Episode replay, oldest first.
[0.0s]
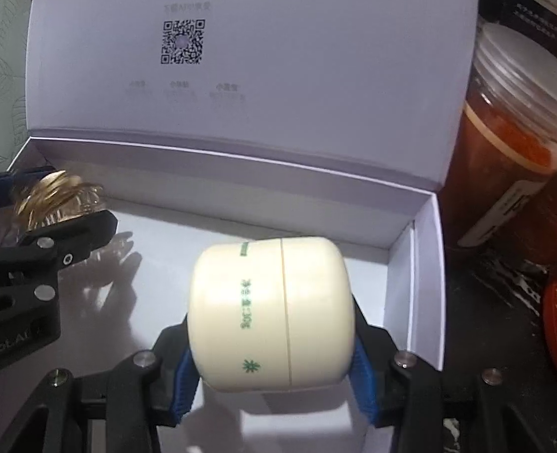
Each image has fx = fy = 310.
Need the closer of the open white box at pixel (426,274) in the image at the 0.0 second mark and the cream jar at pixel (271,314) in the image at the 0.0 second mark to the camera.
The cream jar is closest.
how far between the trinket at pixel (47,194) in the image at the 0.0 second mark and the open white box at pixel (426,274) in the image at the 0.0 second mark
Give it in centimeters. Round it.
Straight line: 17 cm.
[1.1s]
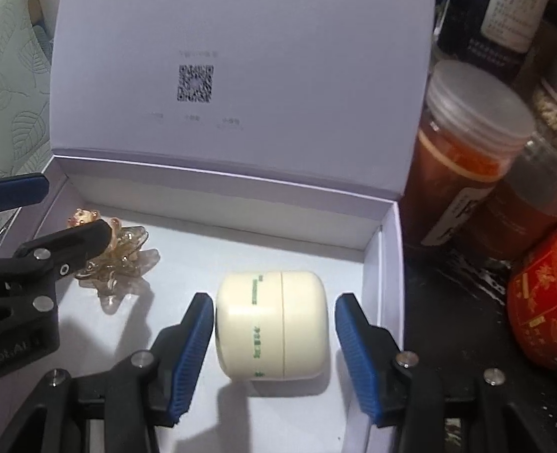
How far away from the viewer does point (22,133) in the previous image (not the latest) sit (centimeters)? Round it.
Around 13 cm.
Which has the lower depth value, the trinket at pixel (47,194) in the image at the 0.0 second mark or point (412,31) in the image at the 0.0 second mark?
The closer one is point (412,31) in the image at the 0.0 second mark.
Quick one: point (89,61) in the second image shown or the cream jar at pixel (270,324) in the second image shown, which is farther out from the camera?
Point (89,61) in the second image shown, by depth.
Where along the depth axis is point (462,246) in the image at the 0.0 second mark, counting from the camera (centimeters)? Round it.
Around 14 cm.
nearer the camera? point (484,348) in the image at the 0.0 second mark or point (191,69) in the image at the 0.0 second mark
Point (191,69) in the image at the 0.0 second mark sits closer.
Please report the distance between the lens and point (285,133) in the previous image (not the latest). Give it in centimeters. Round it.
Maybe 11 cm.
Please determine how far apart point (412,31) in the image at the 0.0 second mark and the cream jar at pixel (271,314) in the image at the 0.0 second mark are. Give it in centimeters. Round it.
Around 10 cm.
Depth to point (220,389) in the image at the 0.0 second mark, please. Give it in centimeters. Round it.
Close to 9 cm.
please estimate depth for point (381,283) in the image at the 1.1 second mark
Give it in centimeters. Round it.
Somewhere near 15 cm.
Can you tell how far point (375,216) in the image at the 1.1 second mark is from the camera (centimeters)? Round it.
That's 16 cm.
